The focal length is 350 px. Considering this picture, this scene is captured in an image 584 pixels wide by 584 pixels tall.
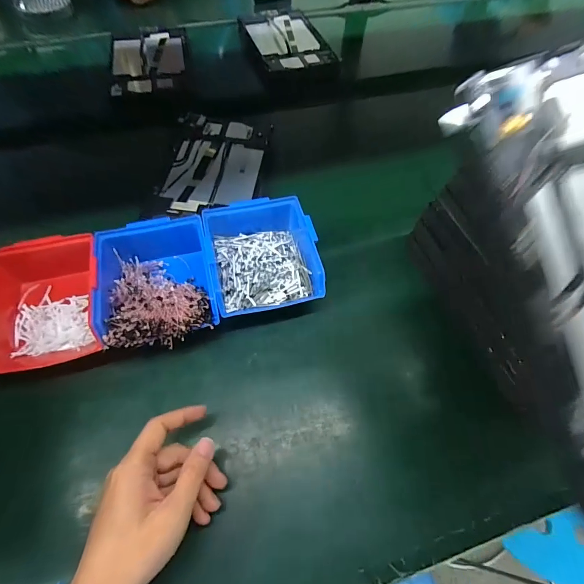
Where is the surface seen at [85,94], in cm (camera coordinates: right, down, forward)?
(-64.7, -61.8, 109.5)

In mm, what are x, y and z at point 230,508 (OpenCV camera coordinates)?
(-57, 204, 329)

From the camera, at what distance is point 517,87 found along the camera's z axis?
0.180m

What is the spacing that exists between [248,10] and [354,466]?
1.006 metres

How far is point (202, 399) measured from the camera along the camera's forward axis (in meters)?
0.377

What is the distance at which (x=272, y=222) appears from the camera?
0.465 m

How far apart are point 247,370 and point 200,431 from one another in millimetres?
78

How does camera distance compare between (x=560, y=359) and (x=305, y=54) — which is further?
(x=305, y=54)

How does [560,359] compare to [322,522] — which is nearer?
[560,359]

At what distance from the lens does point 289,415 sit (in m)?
0.372

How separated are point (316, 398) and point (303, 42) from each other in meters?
0.724

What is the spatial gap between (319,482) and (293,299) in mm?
193

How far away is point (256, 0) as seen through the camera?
2.767 ft

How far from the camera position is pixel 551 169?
0.568ft

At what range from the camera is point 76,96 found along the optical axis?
108.4 centimetres

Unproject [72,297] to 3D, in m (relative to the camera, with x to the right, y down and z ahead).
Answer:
(-0.263, 0.007, 0.419)

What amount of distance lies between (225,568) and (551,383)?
303 millimetres

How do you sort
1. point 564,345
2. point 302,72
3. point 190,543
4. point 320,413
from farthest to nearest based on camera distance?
point 302,72 > point 320,413 > point 190,543 > point 564,345

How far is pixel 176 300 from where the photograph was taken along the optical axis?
388 millimetres

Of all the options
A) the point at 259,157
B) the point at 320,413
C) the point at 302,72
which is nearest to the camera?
the point at 320,413

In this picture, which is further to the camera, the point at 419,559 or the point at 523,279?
the point at 419,559

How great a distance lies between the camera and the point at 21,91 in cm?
100.0

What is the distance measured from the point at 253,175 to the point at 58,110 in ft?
3.109
